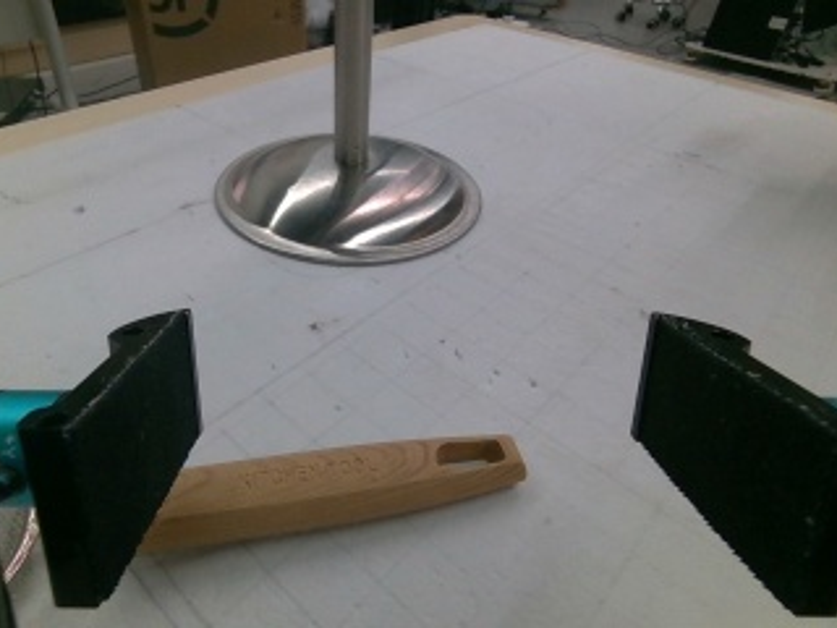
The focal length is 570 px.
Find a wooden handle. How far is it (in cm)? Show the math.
Pixel: (304, 490)
Endpoints: (324, 451), (334, 524)
Size in the image = sqrt((334 - 324)^2 + (524 - 451)^2) = 74 px
True size ≈ 2.0 cm
Distance from the camera = focal length * true size / size in the image = 570 * 2.0 / 74 = 15.4 cm
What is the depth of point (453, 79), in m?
0.486
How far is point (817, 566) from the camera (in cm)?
6.7
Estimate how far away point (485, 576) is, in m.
0.159
